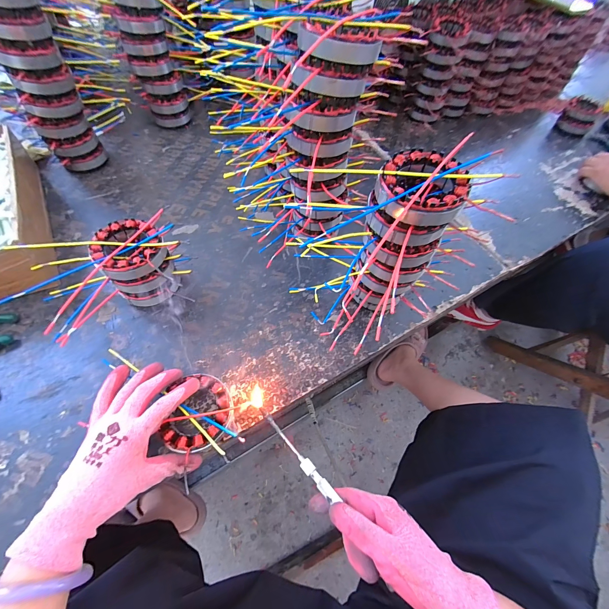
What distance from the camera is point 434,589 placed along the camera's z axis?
228mm

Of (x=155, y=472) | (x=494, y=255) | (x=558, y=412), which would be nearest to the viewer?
(x=155, y=472)

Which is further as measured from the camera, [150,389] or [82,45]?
[82,45]

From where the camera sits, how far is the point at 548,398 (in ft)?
3.08

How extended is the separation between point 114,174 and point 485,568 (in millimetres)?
885

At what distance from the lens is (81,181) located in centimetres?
55.6

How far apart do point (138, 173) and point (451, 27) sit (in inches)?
29.75

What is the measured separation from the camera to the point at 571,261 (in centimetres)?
55.3

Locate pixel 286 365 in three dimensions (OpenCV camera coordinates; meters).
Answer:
(-0.025, 0.086, 0.400)

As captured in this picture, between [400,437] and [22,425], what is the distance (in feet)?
2.86

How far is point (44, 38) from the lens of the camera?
424 mm

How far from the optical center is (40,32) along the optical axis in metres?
0.42

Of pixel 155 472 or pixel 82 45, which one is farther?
pixel 82 45

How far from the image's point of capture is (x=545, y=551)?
0.34 m

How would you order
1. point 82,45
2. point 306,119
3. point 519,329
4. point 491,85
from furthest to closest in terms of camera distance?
point 519,329 → point 491,85 → point 82,45 → point 306,119

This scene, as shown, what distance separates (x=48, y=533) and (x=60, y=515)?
1.2 cm

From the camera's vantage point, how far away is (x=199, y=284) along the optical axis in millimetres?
456

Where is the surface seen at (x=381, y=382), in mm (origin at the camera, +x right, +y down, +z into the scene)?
(208, 212, 769)

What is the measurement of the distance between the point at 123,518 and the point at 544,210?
1062mm

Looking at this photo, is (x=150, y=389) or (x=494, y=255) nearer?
(x=150, y=389)

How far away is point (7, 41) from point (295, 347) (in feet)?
1.97

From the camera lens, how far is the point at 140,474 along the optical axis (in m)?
0.28

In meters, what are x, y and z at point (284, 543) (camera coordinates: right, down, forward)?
(-0.053, 0.617, 0.734)
